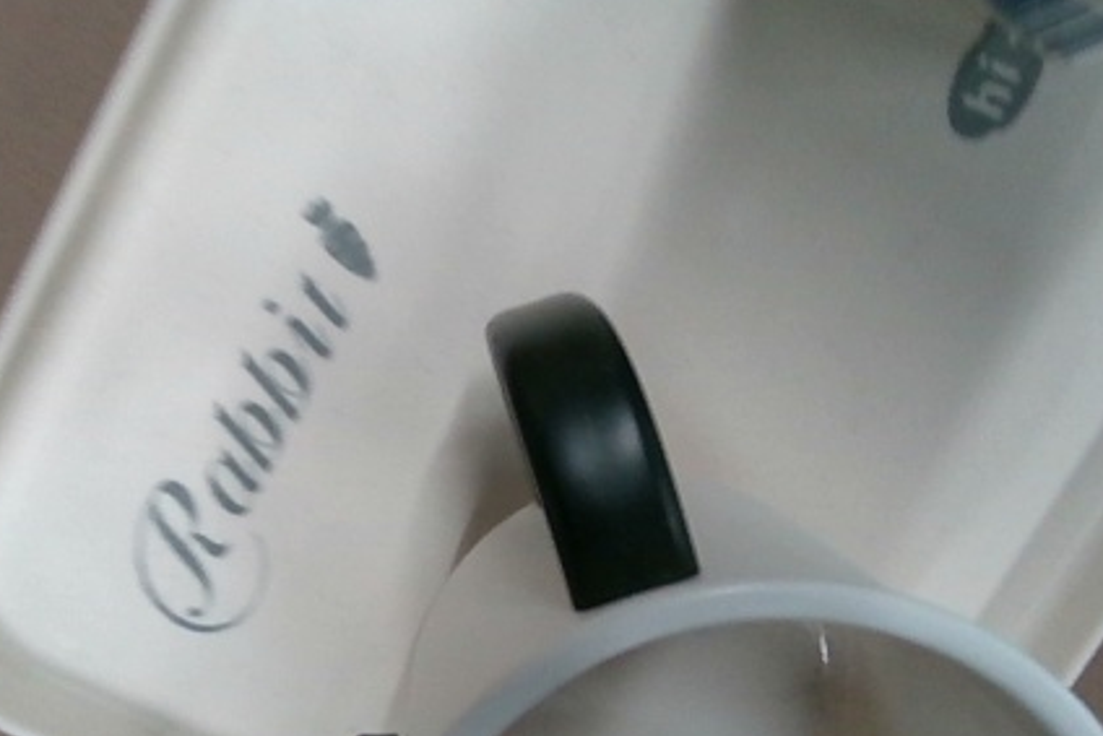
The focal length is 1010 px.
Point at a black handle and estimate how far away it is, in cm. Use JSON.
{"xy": [568, 375], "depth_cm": 12.3}
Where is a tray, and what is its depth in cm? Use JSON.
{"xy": [456, 68], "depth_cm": 18.4}
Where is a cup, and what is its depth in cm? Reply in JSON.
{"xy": [724, 713], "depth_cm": 20.1}
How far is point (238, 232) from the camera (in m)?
0.19
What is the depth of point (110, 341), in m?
0.19
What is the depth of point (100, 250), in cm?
18.4
